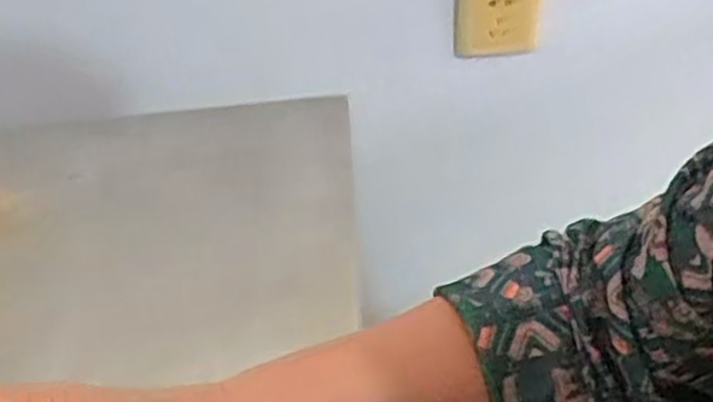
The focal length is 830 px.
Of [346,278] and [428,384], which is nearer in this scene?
[428,384]

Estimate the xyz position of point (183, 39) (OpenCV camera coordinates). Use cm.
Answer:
(-19.5, -18.3, 94.7)

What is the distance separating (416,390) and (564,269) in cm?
9.2

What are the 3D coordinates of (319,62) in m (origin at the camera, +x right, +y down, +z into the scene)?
(-0.041, -0.152, 0.912)

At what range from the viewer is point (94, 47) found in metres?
0.93

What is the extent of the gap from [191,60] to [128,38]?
0.09m

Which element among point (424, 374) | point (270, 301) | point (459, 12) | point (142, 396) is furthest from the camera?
point (459, 12)

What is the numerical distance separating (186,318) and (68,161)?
157 millimetres

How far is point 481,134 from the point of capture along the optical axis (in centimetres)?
108.4

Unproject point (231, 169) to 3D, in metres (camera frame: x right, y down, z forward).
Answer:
(-0.083, -0.021, 0.556)

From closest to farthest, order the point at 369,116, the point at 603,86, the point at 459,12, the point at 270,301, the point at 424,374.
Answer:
the point at 424,374, the point at 270,301, the point at 459,12, the point at 369,116, the point at 603,86

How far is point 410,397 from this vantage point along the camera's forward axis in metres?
0.34

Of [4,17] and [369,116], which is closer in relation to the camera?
[4,17]

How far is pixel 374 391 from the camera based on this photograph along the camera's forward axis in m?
0.34

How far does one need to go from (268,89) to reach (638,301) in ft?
2.43

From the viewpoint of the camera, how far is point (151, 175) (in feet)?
1.84

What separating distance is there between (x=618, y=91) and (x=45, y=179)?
0.81 metres

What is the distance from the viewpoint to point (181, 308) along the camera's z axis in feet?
1.67

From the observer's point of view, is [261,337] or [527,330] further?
[261,337]

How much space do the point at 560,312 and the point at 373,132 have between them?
644mm

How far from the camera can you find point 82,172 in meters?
0.57

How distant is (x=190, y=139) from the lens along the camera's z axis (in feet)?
1.90

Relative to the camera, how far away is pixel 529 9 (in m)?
0.84
